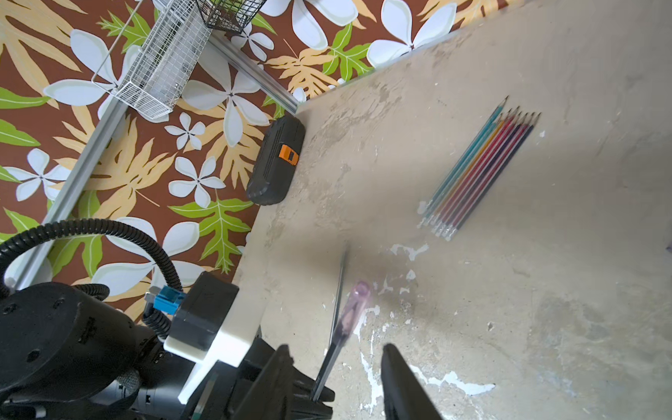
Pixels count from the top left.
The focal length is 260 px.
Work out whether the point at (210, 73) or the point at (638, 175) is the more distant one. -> The point at (210, 73).
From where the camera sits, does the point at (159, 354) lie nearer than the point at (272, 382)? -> no
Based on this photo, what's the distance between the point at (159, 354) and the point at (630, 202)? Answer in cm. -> Straight line: 43.8 cm.
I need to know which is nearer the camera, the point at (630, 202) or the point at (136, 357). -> Closer: the point at (136, 357)
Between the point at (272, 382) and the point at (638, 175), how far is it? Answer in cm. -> I'd say 36.1 cm.
